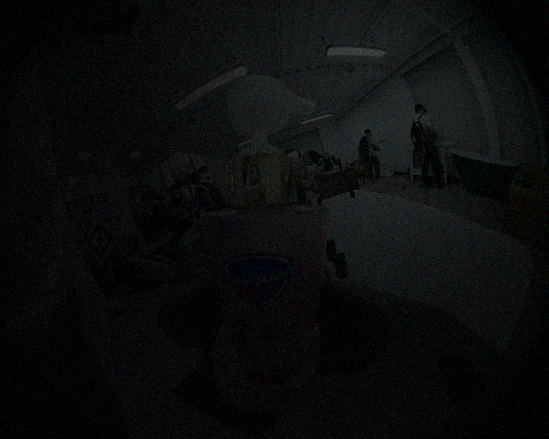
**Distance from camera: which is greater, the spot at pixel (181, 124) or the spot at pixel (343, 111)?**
spot at pixel (343, 111)

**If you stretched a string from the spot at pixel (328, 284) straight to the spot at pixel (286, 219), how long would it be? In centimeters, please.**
5.9

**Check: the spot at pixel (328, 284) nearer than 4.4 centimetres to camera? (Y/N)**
N

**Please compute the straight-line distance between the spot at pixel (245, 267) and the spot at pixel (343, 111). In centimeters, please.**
647.4

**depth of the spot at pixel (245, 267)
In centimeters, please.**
6.8

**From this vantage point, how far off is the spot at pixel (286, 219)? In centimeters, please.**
6.7

